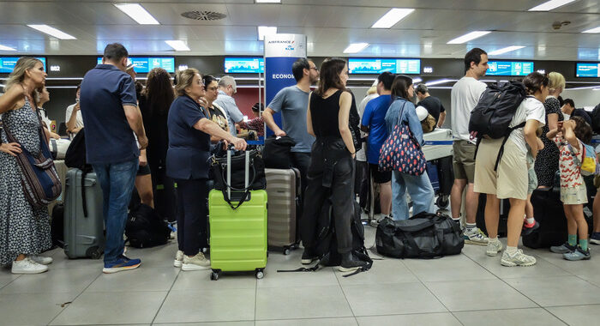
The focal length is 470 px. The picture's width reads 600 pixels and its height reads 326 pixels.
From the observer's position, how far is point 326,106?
3.29 m

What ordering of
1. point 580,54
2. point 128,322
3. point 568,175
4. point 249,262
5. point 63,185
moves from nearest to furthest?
point 128,322 < point 249,262 < point 568,175 < point 63,185 < point 580,54

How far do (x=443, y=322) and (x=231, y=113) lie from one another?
317 centimetres

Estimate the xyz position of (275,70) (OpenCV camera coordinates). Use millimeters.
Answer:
(-264, -997, 5125)

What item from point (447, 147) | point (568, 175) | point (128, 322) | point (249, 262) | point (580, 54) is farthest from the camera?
point (580, 54)

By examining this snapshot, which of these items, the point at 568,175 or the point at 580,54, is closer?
the point at 568,175

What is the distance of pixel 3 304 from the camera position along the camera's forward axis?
2795 millimetres

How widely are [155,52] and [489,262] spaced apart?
10.9 m

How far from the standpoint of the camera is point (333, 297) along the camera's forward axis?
2885mm

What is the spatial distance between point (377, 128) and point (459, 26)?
5.74 metres

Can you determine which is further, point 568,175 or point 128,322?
point 568,175

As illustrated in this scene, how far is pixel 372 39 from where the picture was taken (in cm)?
1062

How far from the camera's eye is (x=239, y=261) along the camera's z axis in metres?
3.23

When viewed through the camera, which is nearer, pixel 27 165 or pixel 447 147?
pixel 27 165

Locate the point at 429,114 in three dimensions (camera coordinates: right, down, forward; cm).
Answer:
(169, -63, 618)

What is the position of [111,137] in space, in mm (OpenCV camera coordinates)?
(-1342, -180, 3363)

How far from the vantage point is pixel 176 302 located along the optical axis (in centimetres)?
280

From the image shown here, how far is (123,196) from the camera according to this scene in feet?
11.3

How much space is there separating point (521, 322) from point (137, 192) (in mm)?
3520

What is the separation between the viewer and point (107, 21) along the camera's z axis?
8.75 metres

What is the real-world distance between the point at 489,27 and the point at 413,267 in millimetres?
7483

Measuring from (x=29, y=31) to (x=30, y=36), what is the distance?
1.86 feet

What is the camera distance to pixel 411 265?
11.8ft
